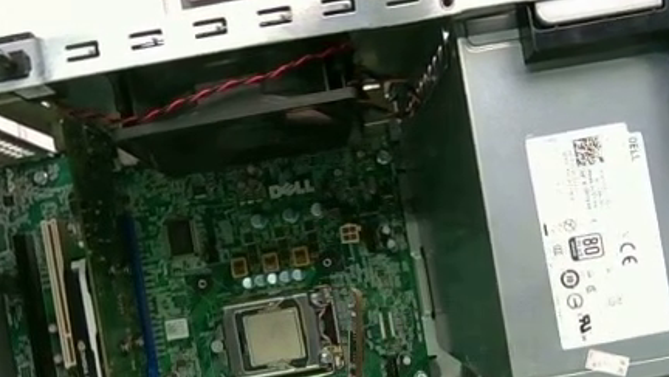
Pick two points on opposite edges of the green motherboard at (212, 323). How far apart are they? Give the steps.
True size: about 24.1 cm
Edges: (14, 352), (418, 295)
Apparent size = sqrt((418 - 14)^2 + (352 - 295)^2) = 408 px
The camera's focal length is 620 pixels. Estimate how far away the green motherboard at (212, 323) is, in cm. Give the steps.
Distance = focal length * true size / apparent size = 620 * 24.1 / 408 = 36.6 cm
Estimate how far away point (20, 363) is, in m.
0.363
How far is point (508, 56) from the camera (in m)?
0.221
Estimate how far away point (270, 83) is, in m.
0.218
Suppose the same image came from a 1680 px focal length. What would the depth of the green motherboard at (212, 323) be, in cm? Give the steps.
Distance = focal length * true size / apparent size = 1680 * 24.1 / 408 = 99.2 cm
